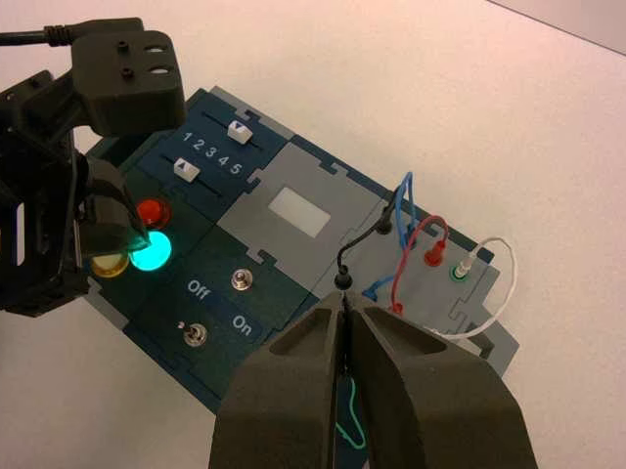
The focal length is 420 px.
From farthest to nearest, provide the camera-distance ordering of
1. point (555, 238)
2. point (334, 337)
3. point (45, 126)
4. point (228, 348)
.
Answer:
1. point (555, 238)
2. point (228, 348)
3. point (45, 126)
4. point (334, 337)

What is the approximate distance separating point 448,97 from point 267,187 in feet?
0.880

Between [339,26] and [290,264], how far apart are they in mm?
370

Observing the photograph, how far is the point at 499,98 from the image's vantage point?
1.591ft

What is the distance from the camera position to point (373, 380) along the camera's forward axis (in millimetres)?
100

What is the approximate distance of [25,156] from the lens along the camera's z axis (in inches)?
8.21

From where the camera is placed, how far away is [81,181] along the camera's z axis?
252 mm

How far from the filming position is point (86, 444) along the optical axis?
370 millimetres

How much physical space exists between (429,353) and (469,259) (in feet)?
0.786

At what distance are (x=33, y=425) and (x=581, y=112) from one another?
0.651 m

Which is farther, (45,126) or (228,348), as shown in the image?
(228,348)

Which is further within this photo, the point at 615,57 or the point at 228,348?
the point at 615,57

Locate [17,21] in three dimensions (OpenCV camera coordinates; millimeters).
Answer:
(-416, -301, 586)

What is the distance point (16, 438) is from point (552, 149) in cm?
60.6

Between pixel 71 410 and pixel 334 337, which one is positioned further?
pixel 71 410

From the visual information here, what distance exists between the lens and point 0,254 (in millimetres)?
219

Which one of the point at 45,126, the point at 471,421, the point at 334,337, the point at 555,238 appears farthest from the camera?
the point at 555,238

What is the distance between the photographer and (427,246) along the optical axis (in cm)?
32.9

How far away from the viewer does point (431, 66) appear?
0.509m

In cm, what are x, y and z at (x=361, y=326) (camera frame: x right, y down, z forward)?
(1.3, 2.4, 11.0)

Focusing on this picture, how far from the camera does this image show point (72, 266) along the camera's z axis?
218 millimetres

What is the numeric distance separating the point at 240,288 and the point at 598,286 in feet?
1.109

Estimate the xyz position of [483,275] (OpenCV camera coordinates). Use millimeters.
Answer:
(132, 31, 319)
